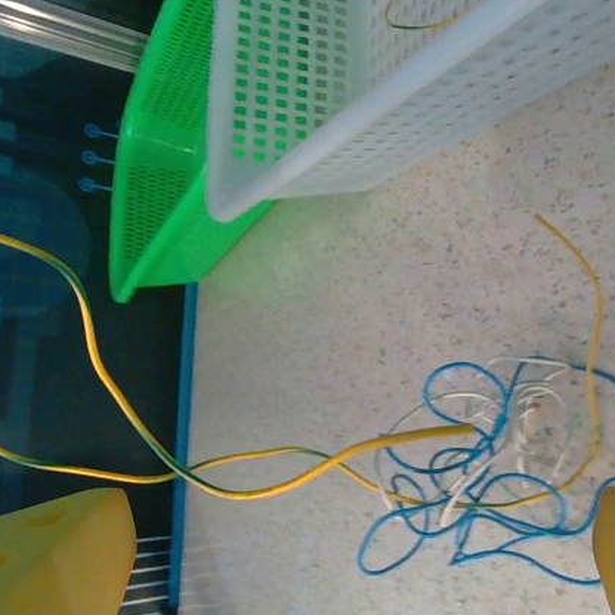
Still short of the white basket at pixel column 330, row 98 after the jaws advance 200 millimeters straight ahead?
Yes.

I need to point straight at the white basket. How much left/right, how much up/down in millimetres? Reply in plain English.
20 millimeters to the left and 21 millimeters up, then it's aligned.

